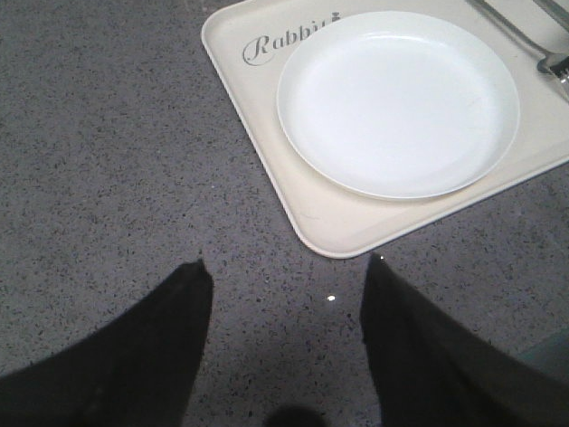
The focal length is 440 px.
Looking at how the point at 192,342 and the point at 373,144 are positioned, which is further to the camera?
the point at 373,144

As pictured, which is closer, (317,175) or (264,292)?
(264,292)

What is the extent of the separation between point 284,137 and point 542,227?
0.196m

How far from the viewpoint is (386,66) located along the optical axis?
377 millimetres

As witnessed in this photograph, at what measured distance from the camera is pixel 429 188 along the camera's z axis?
0.321 m

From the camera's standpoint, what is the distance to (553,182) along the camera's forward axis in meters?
0.321

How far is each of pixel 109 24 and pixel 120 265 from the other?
25.0cm

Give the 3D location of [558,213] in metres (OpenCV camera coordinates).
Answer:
(0.191, 0.000, 0.311)

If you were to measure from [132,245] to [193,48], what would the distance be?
195mm

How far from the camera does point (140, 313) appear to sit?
0.290 feet

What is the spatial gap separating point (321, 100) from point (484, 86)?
0.433 ft

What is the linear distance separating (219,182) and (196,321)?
0.236 meters

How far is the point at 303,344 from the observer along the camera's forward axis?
0.283 m

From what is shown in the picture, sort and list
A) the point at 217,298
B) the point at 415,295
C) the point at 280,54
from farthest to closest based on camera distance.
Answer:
1. the point at 280,54
2. the point at 217,298
3. the point at 415,295

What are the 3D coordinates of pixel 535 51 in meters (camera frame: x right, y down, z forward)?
(0.214, -0.139, 0.376)

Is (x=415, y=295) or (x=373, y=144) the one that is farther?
(x=373, y=144)

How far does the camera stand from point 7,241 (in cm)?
32.7

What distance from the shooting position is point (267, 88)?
37.6 centimetres

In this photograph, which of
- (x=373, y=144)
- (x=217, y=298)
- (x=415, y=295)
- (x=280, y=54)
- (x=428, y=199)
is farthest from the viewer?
(x=280, y=54)

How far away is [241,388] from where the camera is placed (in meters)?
0.274

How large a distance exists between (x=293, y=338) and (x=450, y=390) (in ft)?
0.711

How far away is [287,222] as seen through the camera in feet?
1.050

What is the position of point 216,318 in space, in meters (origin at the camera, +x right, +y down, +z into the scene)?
(-0.044, 0.068, 0.293)
